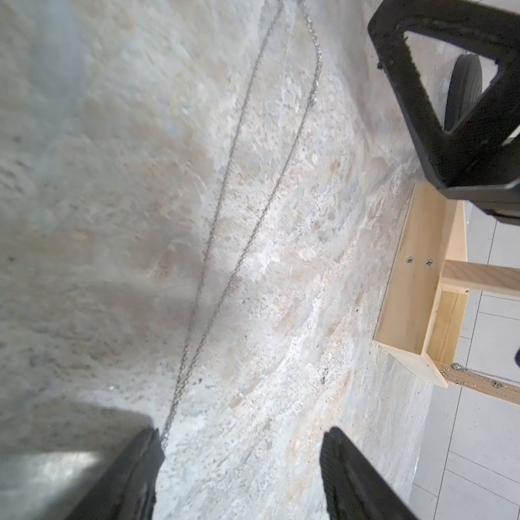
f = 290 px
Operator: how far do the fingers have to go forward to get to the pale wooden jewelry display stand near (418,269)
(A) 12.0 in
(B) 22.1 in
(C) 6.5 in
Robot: (C) 6.5 in
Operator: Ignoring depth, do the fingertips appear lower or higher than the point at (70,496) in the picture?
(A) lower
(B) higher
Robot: (B) higher
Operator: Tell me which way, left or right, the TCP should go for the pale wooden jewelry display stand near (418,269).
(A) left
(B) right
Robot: (B) right
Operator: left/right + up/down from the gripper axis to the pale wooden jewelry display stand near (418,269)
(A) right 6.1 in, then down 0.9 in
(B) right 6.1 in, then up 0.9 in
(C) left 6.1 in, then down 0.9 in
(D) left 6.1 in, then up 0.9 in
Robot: (A) right 6.1 in, then down 0.9 in
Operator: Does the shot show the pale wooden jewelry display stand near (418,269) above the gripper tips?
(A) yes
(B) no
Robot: (A) yes
